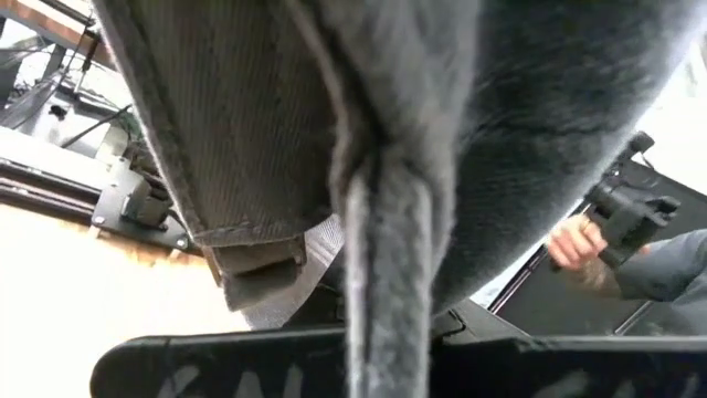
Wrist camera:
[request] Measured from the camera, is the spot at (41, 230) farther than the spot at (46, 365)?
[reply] yes
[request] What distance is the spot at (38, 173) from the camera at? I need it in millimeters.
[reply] 484
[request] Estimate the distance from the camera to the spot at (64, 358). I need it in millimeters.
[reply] 334
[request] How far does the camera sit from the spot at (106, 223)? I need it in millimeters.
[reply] 487
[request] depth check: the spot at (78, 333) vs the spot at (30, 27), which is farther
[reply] spot at (30, 27)
